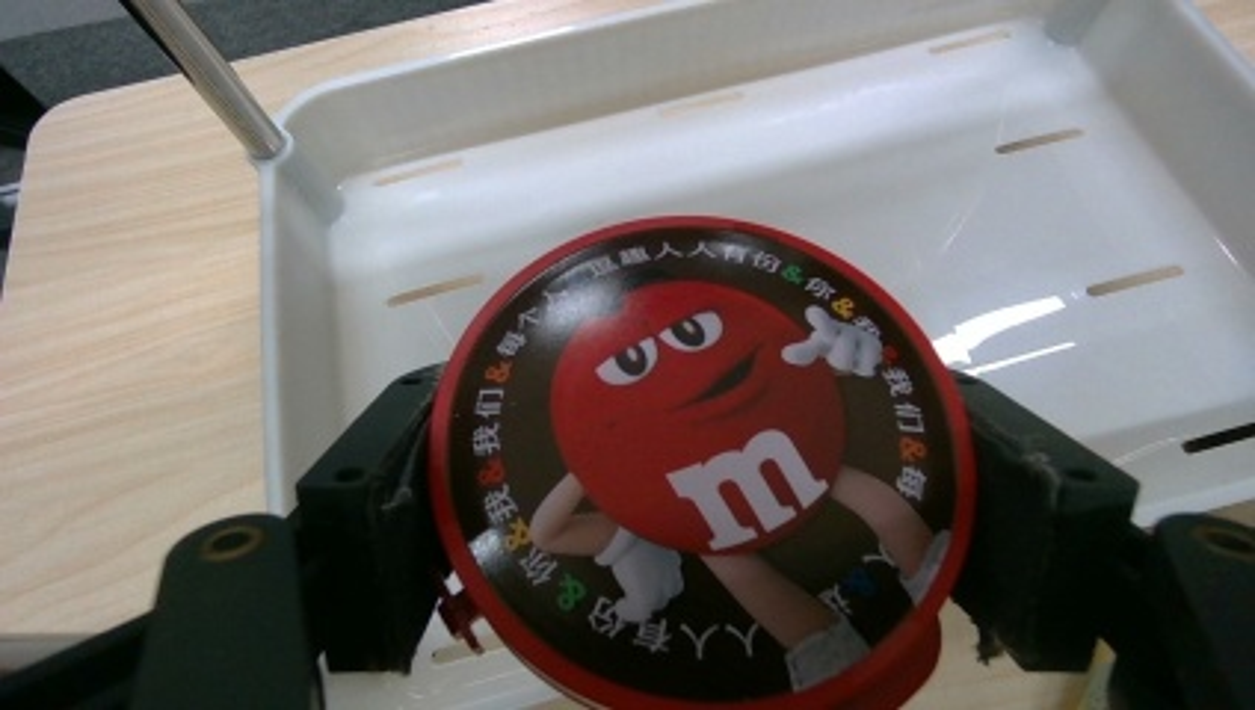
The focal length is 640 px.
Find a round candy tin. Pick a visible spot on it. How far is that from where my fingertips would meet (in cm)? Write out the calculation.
Where the fingertips would meet: pixel (682, 397), depth ≈ 11.4 cm
Round candy tin: pixel (702, 483), depth ≈ 7.5 cm
Forward = object depth - fingertip depth = 7.5 - 11.4 = -3.9 cm
Right of the fingertips ≈ -0.1 cm
Down from the fingertips ≈ 0.8 cm
Straight-line distance = √(forward² + right² + down²) = √((-3.9)² + (-0.1)² + 0.8²) = 4.0 cm
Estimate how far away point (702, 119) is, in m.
0.253
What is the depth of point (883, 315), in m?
0.088
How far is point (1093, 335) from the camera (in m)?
0.210
